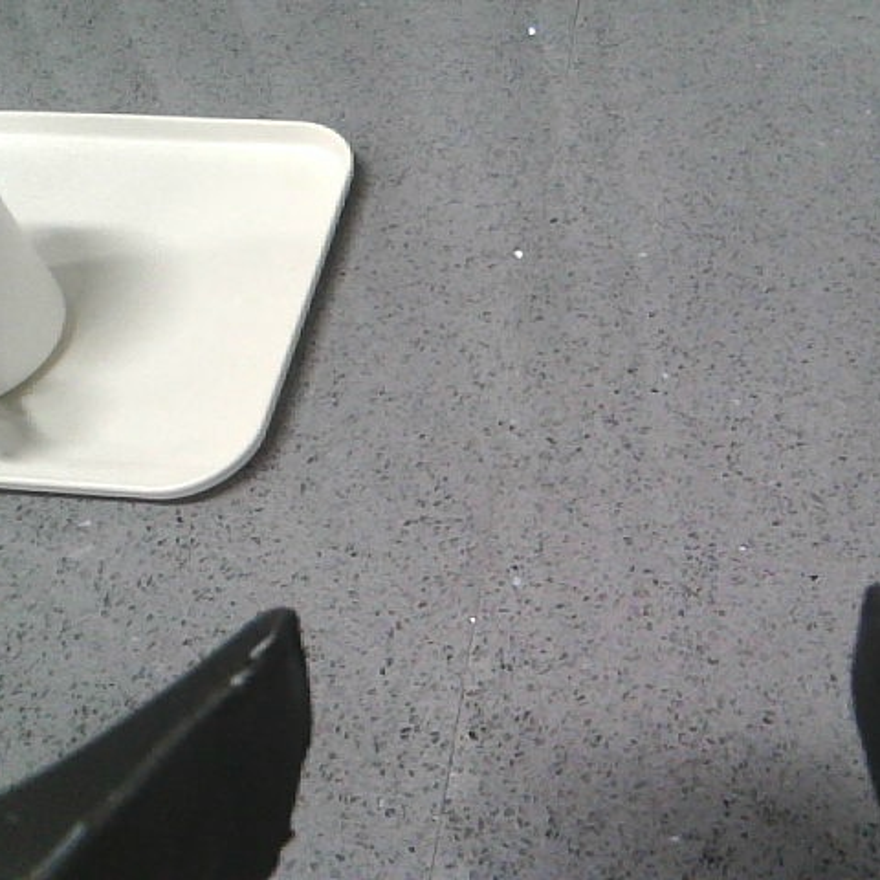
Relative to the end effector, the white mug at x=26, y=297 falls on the left.
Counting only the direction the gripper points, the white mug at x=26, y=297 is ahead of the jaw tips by 25.8 cm.
